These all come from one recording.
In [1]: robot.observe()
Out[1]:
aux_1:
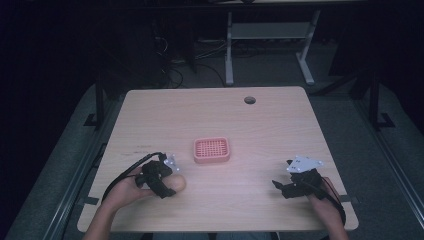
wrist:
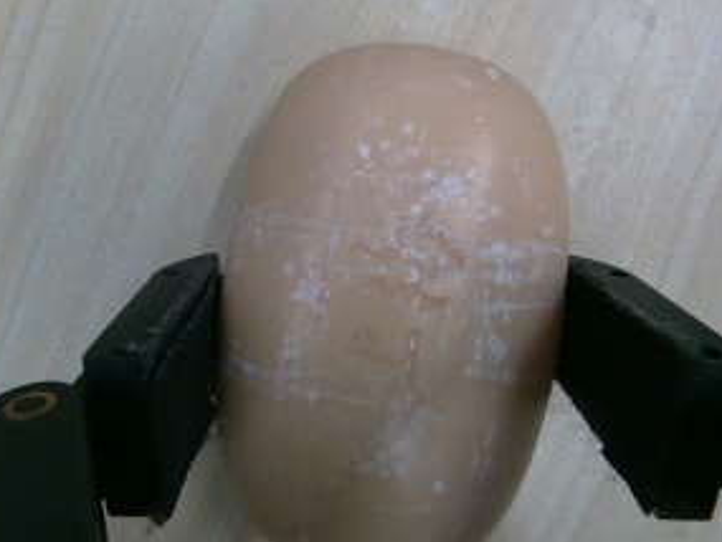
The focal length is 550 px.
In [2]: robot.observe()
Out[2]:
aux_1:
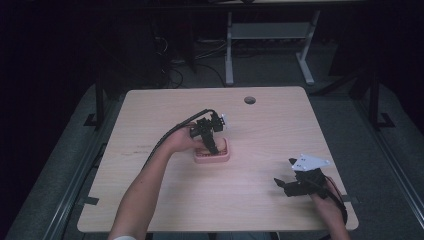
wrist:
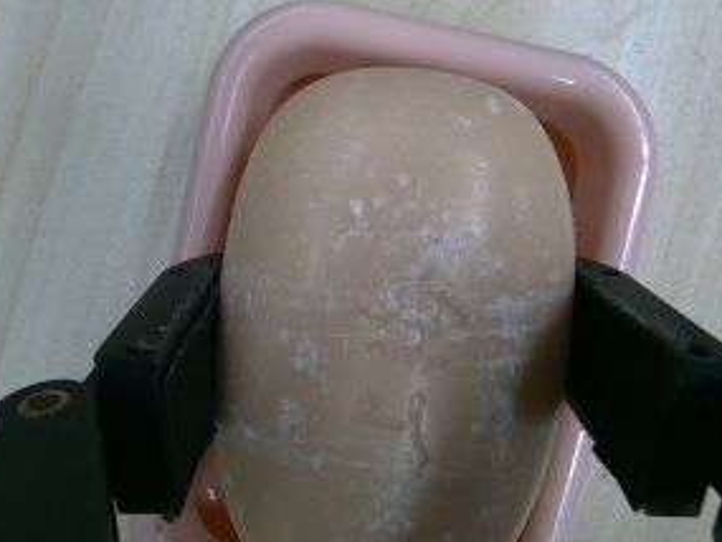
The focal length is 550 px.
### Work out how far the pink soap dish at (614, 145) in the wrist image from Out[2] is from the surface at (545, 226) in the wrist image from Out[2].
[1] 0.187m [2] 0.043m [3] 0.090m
[2] 0.043m

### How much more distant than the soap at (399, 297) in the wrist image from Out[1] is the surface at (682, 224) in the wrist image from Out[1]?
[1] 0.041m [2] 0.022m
[1] 0.041m

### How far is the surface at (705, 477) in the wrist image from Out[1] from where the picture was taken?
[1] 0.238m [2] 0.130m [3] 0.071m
[3] 0.071m

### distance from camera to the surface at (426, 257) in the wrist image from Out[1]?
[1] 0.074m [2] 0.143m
[1] 0.074m

